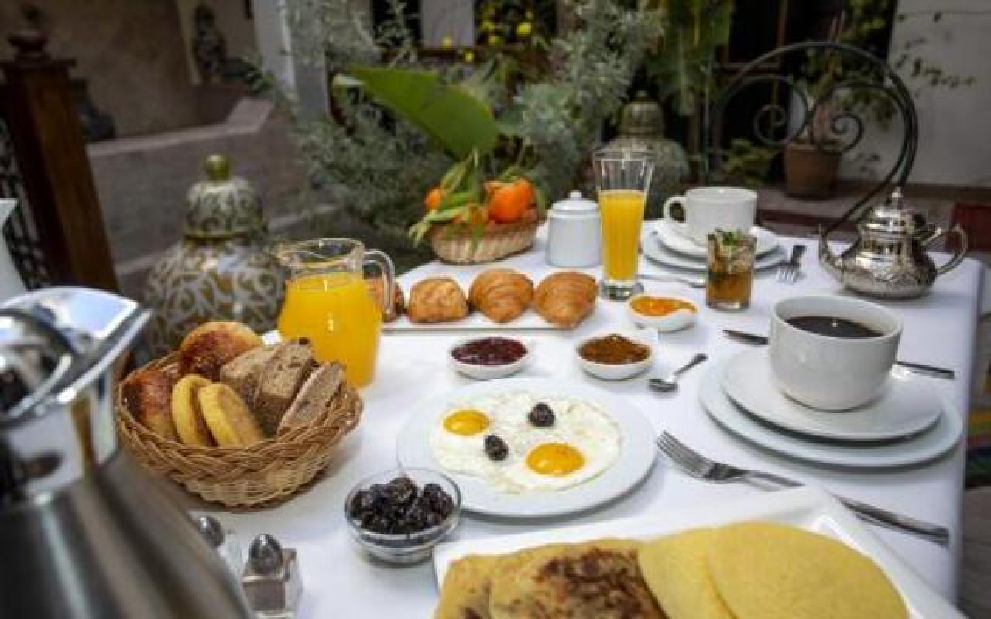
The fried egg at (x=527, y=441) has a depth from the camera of 0.714 metres.
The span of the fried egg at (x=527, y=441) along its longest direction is 0.142 metres.
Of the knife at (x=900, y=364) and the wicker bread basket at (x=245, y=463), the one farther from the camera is the knife.
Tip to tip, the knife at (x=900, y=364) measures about 0.206 metres.
